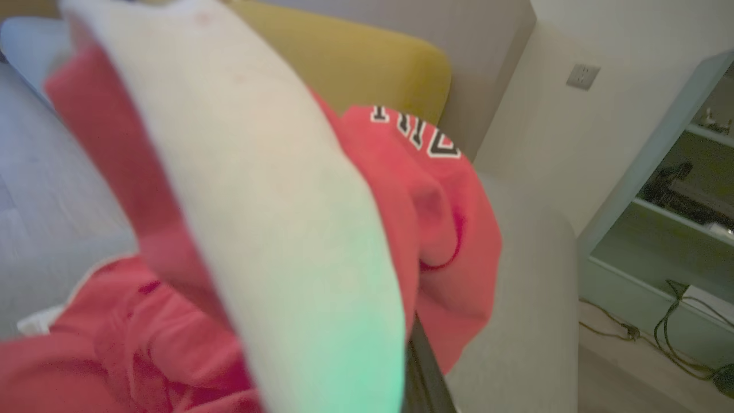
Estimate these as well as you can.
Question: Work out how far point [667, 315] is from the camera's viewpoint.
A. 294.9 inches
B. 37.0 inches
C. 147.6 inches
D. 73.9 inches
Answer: B. 37.0 inches

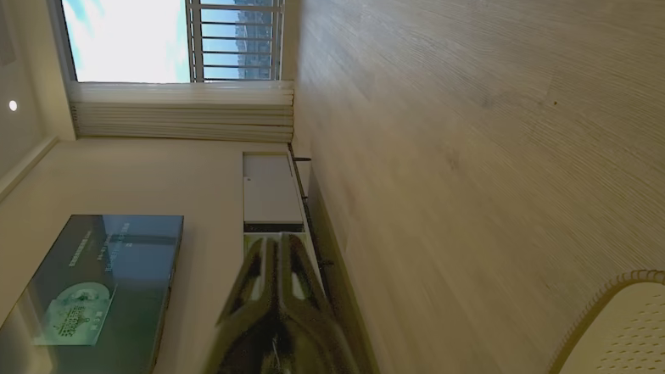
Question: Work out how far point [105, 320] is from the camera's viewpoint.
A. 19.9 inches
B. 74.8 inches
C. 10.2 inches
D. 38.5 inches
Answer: B. 74.8 inches

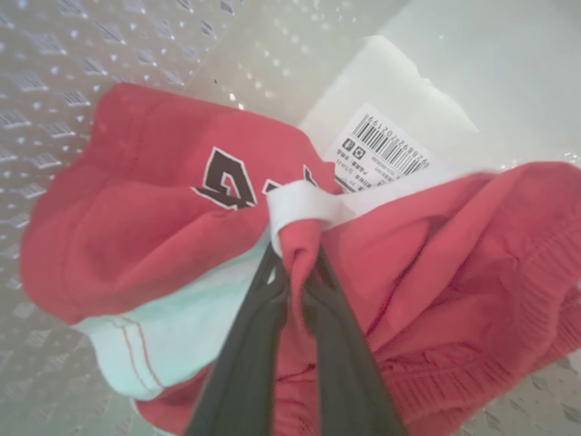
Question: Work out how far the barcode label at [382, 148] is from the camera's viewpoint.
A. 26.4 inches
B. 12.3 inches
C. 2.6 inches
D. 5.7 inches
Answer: D. 5.7 inches

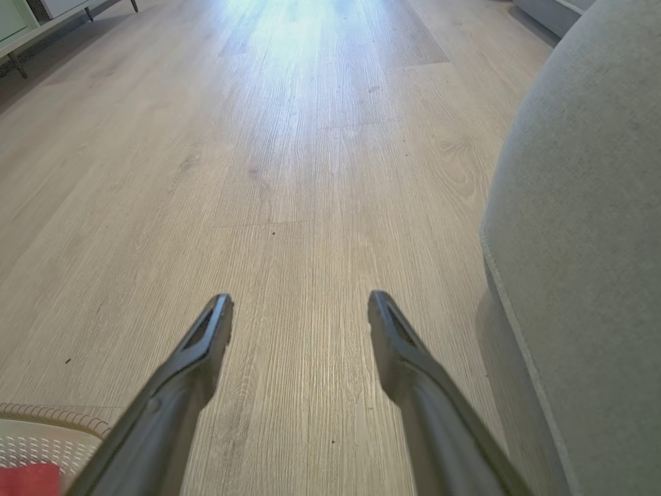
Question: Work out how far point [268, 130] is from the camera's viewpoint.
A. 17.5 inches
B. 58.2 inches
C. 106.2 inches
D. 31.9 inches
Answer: D. 31.9 inches

